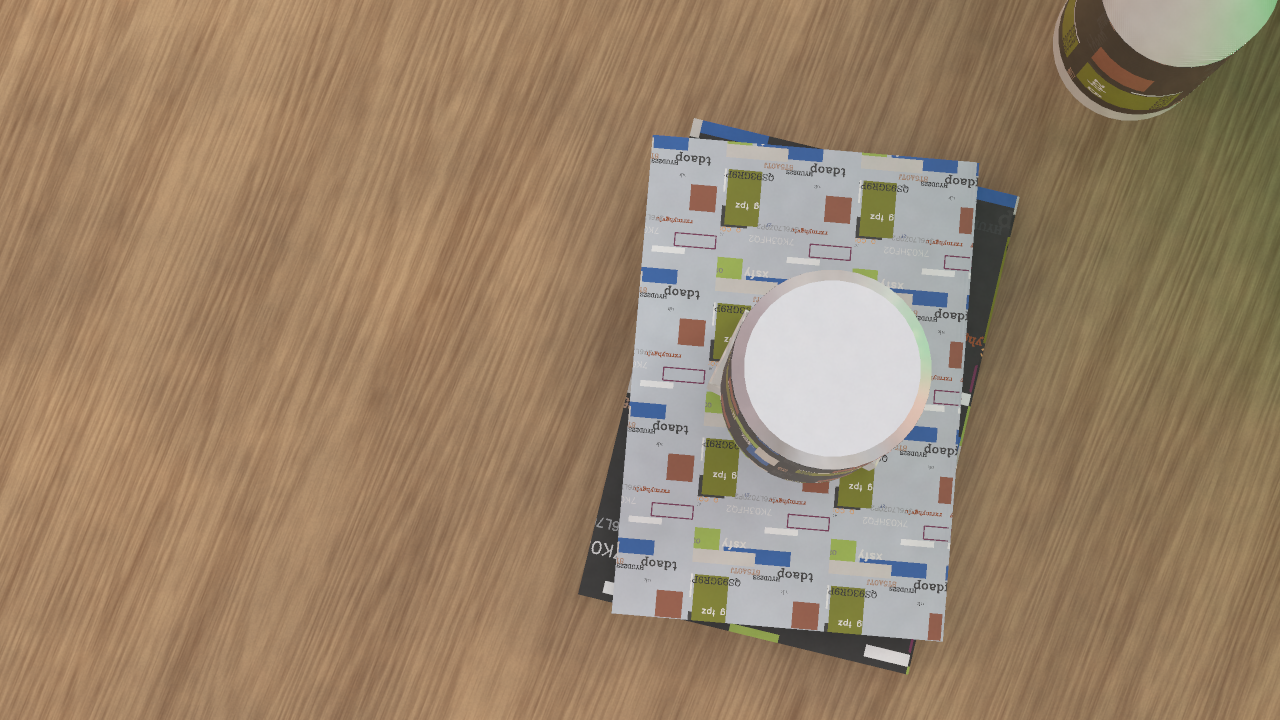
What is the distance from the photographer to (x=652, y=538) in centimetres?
106.8

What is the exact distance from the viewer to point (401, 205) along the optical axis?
111.2cm

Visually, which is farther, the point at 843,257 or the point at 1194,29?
the point at 843,257

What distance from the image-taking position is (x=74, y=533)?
110.0 centimetres

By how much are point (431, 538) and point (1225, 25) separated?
0.363 metres

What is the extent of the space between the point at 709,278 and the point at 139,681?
0.893 feet

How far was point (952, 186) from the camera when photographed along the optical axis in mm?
1079

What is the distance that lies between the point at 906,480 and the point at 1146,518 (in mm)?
104

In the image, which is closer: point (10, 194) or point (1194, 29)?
point (1194, 29)

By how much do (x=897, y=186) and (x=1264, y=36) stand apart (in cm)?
16.7

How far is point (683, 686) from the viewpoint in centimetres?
109.6

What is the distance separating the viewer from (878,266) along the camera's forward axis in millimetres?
1077

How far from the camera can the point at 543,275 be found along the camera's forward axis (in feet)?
3.640

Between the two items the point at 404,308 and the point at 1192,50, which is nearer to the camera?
the point at 1192,50

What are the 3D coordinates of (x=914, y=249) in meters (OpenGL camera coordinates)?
(0.105, 0.042, -1.077)

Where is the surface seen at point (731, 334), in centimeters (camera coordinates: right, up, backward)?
(3.5, 1.0, -107.4)

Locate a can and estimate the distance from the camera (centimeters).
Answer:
(825, 376), 92.0 centimeters

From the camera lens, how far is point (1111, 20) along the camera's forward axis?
1.002m
